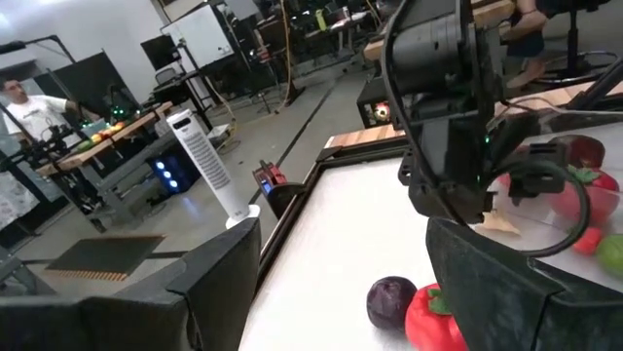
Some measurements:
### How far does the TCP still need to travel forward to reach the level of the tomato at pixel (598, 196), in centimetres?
About 22.0 cm

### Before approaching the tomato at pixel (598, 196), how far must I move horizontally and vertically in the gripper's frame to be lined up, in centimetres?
30.0 cm right, 8.0 cm down

